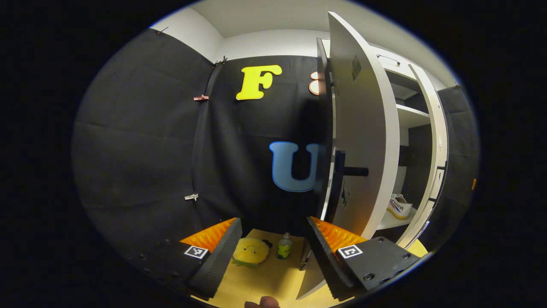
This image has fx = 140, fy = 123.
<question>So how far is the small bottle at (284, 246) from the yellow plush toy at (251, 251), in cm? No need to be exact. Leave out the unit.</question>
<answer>17</answer>
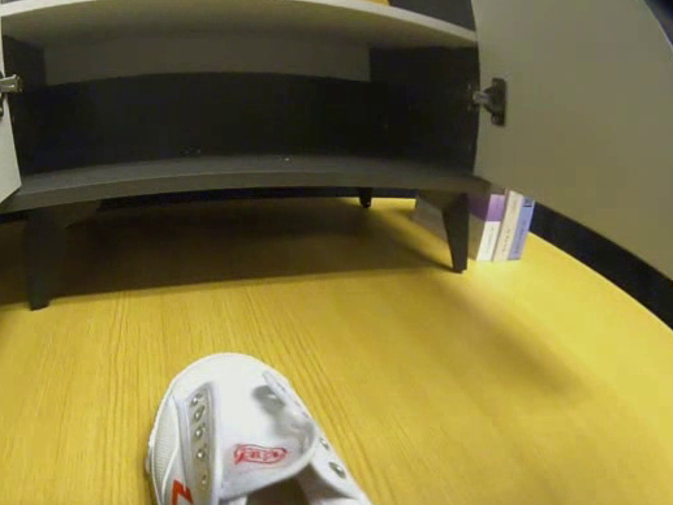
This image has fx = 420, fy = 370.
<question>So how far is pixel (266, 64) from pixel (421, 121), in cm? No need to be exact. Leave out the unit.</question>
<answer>22</answer>
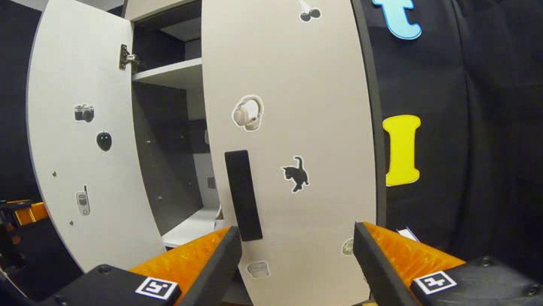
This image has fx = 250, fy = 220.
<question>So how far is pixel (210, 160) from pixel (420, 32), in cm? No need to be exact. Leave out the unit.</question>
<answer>102</answer>
